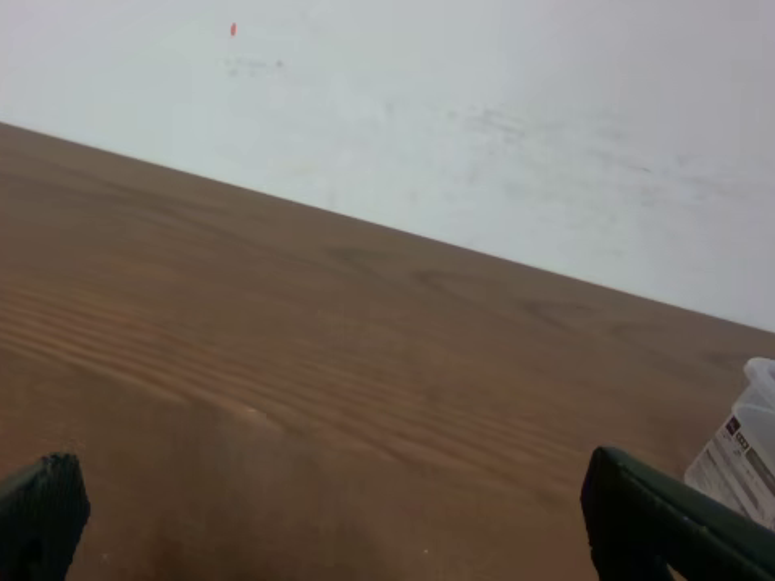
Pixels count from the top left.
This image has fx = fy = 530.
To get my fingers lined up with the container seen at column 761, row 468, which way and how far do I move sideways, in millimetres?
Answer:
right: 253 millimetres
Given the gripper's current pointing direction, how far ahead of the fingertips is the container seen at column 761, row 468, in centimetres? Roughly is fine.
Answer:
15 centimetres
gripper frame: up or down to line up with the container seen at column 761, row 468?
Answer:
down
